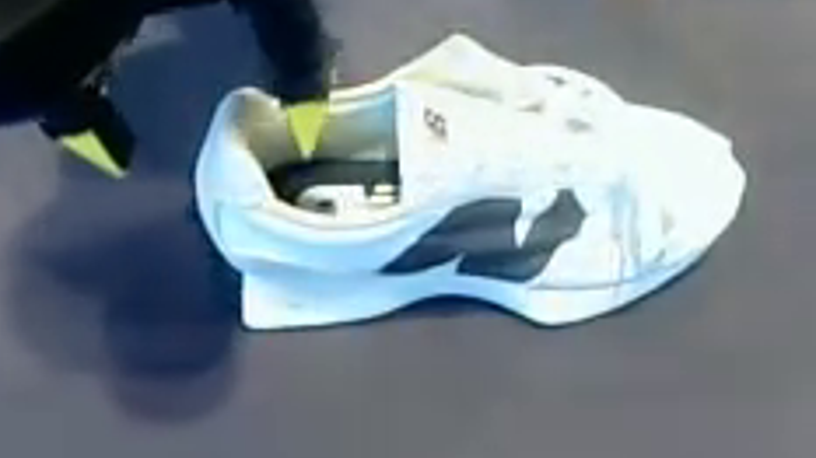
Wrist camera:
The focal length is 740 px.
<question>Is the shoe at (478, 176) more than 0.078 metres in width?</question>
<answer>Yep</answer>
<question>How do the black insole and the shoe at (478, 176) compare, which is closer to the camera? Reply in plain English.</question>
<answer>That would be the shoe.</answer>
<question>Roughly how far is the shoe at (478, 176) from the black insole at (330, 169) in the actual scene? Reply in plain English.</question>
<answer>About 0.092 metres apart.</answer>
